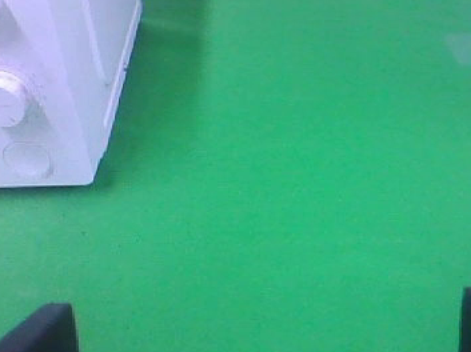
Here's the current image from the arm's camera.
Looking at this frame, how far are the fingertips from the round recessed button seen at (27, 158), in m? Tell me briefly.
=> The round recessed button seen at (27, 158) sits 0.430 meters from the gripper's fingertips.
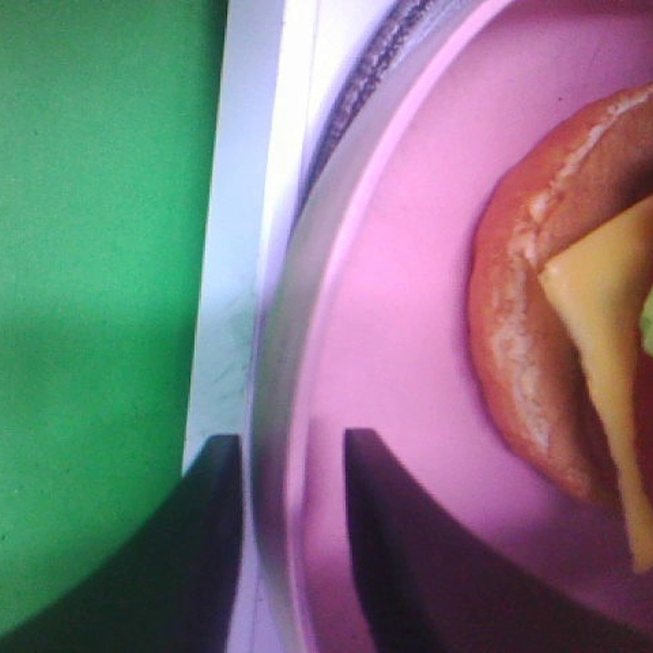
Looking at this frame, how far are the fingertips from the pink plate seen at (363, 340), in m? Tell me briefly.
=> The pink plate seen at (363, 340) sits 0.045 meters from the gripper's fingertips.
